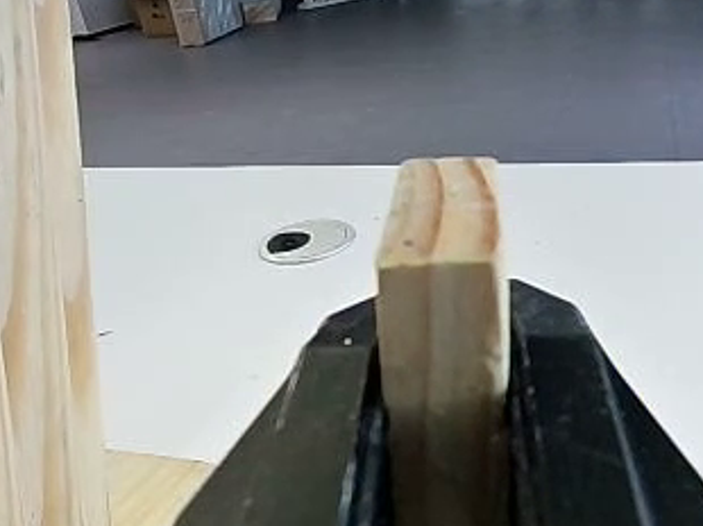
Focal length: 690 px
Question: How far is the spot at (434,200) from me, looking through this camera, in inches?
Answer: about 3.0 inches

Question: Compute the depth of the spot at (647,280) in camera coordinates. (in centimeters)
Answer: about 33.4 centimeters

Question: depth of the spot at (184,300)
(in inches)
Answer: about 15.5 inches

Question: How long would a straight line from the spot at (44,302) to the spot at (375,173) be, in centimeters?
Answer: about 38.3 centimeters

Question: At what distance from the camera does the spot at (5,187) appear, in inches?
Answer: about 5.7 inches

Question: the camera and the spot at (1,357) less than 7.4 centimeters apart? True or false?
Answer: false

